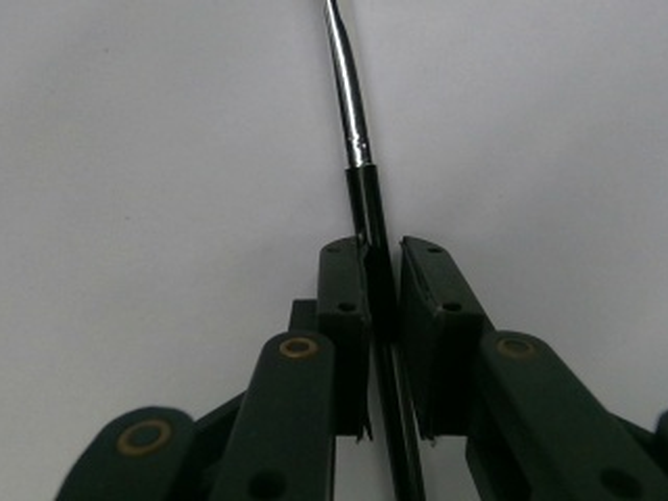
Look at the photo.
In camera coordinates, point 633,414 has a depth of 11 cm.
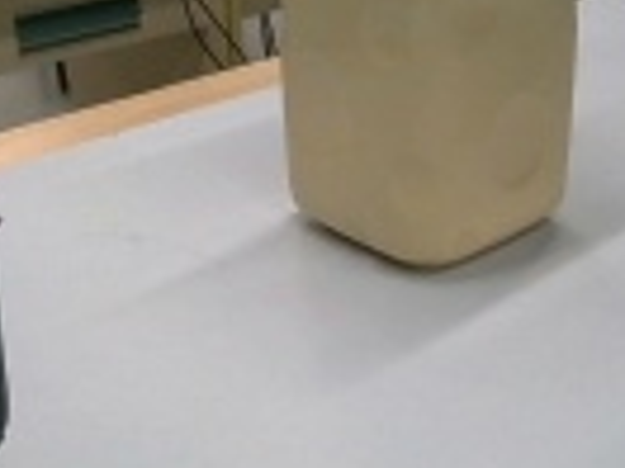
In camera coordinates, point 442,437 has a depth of 27 cm.
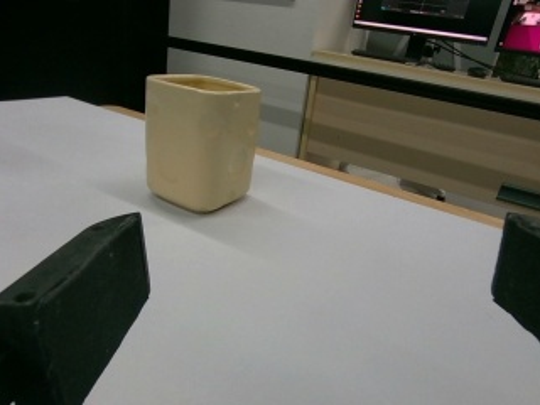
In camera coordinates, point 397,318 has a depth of 24 cm.
